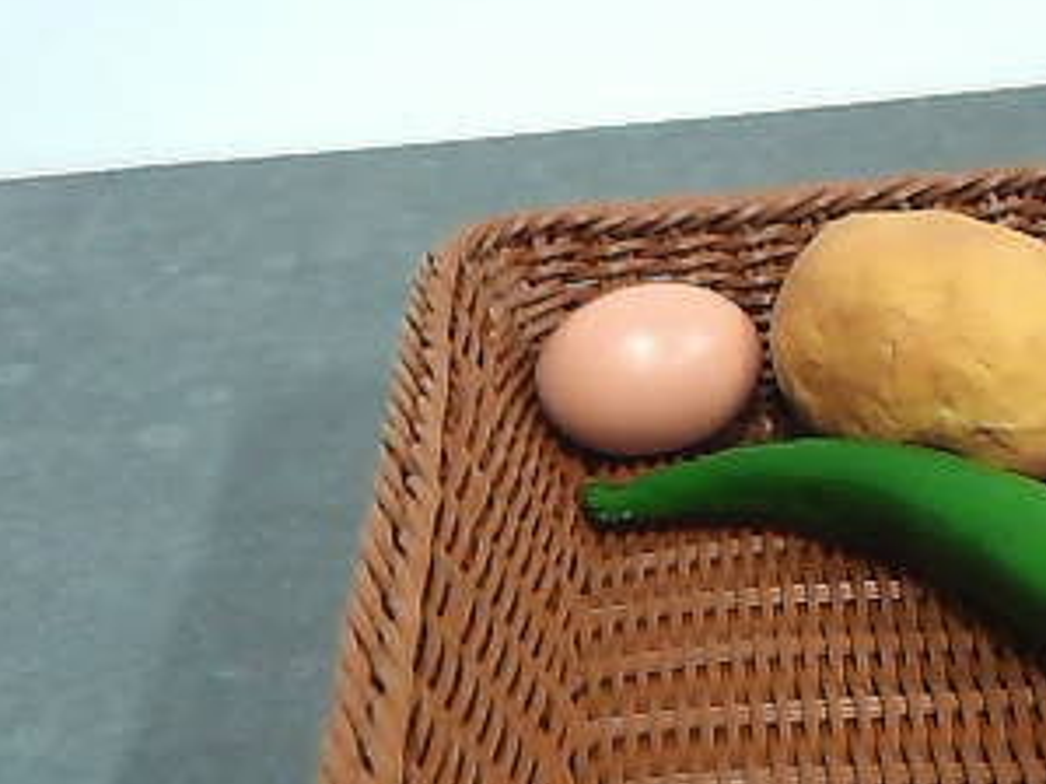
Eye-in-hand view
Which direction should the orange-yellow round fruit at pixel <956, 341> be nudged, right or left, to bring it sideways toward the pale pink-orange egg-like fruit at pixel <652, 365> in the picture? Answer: Left
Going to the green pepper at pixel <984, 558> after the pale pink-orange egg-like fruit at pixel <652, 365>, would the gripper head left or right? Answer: Right
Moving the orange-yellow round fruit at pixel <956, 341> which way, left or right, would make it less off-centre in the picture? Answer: Left
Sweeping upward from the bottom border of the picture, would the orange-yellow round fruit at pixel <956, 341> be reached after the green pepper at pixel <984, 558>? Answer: Yes
